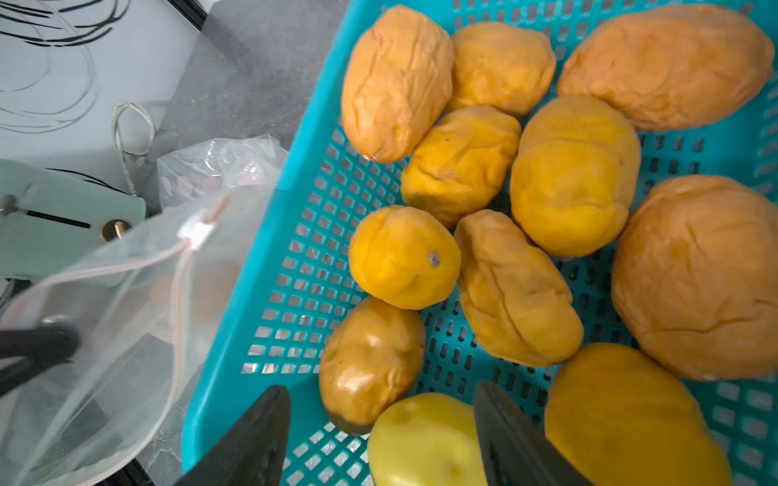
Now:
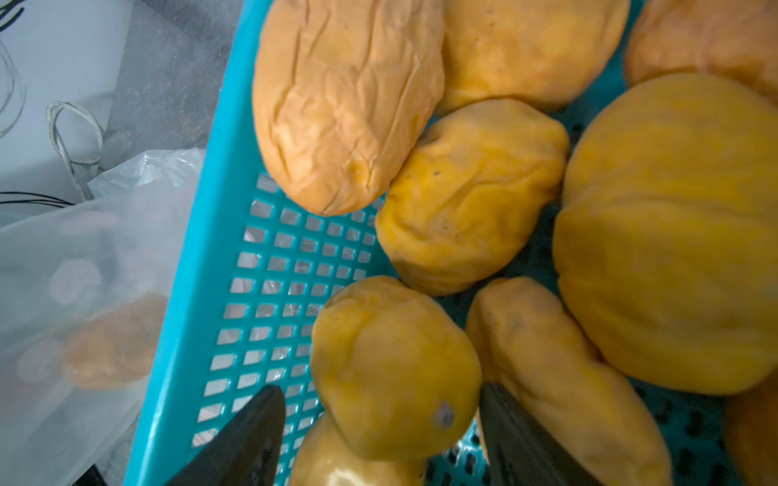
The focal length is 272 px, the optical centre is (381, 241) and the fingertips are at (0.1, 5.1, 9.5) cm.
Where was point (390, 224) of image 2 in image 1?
[416, 171]
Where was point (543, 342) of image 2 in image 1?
[502, 235]
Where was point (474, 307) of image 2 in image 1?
[459, 226]
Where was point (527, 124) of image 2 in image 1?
[499, 116]
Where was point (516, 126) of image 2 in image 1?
[493, 116]
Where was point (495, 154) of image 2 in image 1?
[482, 130]
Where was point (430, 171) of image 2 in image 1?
[443, 138]
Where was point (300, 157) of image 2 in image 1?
[367, 116]
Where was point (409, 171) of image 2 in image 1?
[429, 139]
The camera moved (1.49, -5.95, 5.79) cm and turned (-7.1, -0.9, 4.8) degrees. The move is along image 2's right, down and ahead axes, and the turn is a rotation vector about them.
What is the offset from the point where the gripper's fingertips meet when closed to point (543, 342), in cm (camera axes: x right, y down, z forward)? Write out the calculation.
Match in image 1: (502, 235)
Lens distortion: small
With the camera's turn undone = (502, 235) rotated by (7.1, 0.9, -4.8) degrees = (506, 190)
Shift in y = 190 - 342 = -152 px
Pixels from centre = 190 - 241 = -51 px
Depth = (focal length * move down - pixels from centre * move ahead) / shift = (272 * (-5.95) - (-51) * 5.79) / (-152) = (-1618.4 - (-295.29)) / (-152) = -1323.11 / (-152) = 8.7 cm
Right of the camera: about 5.2 cm
Down from the camera: about 3.0 cm
From the fingertips = (right, down, depth) - fingertips = (5.2, 3.0, 8.7) - (0.1, 5.1, 9.5) = (5.1, -2.1, -0.8) cm
If I closed now, would that point be between the fingertips? no
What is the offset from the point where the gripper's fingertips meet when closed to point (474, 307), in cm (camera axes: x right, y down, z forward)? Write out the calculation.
Match in image 1: (459, 226)
Lens distortion: small
With the camera's turn undone = (459, 226) rotated by (7.1, 0.9, -4.8) degrees = (462, 185)
Shift in y = 185 - 307 = -122 px
Pixels from centre = 185 - 241 = -56 px
Depth = (focal length * move down - pixels from centre * move ahead) / shift = (272 * (-5.95) - (-56) * 5.79) / (-122) = (-1618.4 - (-324.24)) / (-122) = -1294.16 / (-122) = 10.6 cm
Right of the camera: about 3.6 cm
Down from the camera: about 2.4 cm
From the fingertips = (right, down, depth) - fingertips = (3.6, 2.4, 10.6) - (0.1, 5.1, 9.5) = (3.5, -2.7, 1.1) cm
If I closed now, would that point be between the fingertips? no
